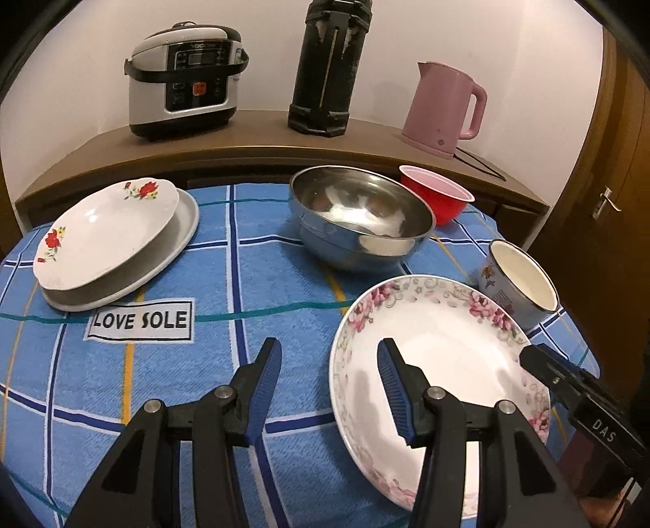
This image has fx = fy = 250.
more distant: the pink kettle at pixel column 443, row 110 or the spot at pixel column 287, row 364: pink kettle at pixel column 443, row 110
depth reading for the red bowl at pixel column 439, row 195 (inches): 10.7
foreground pick, the wooden sideboard at pixel column 264, row 134 vs the steel bowl at pixel column 358, row 215: steel bowl
camera depth of the grey plate at pixel column 179, row 240 (inches): 7.8
the blue checked tablecloth at pixel column 244, row 264 camera depth (inches): 7.8
more distant of the spot at pixel column 447, row 239 / the spot at pixel column 328, row 427: spot at pixel column 447, row 239
spatial distance the wooden sideboard at pixel column 264, row 134 to the pink kettle at pixel column 443, row 110 (inches): 15.5
